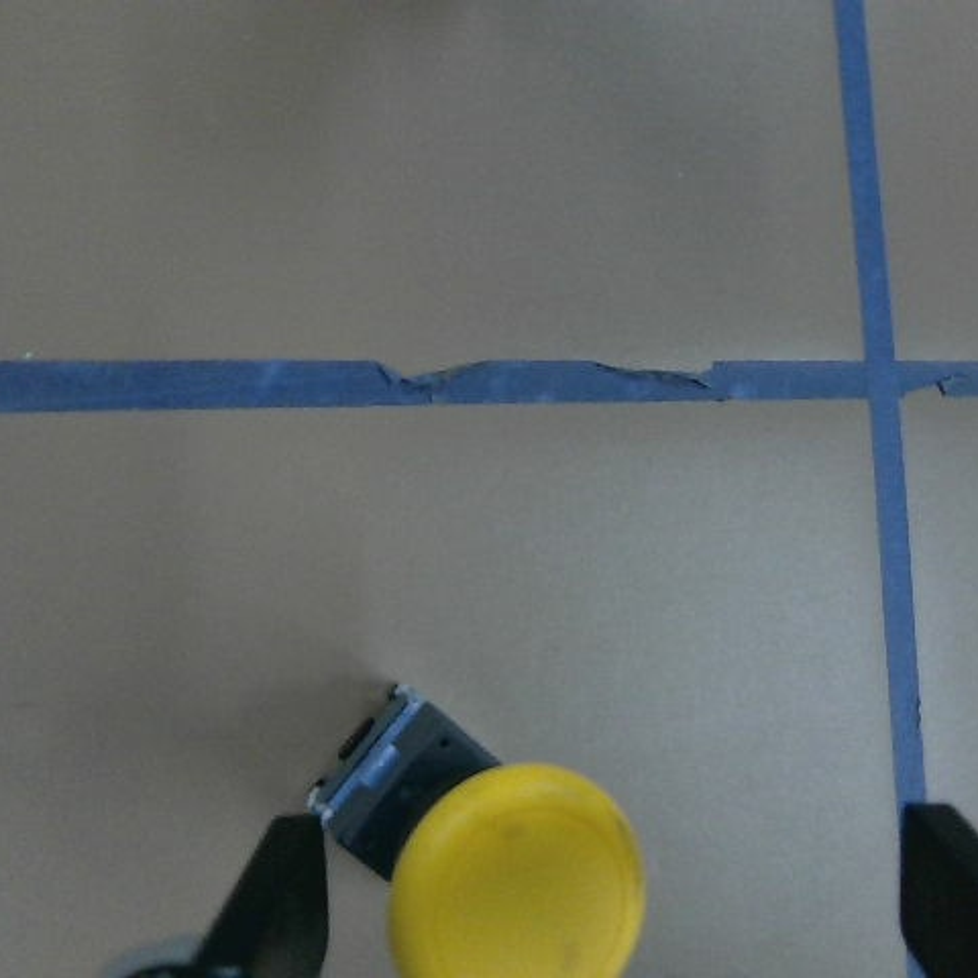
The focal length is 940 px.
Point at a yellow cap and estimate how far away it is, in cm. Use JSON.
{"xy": [520, 875], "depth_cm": 15.5}
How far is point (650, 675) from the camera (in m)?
0.22
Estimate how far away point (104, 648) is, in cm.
18.3
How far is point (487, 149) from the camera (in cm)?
21.5
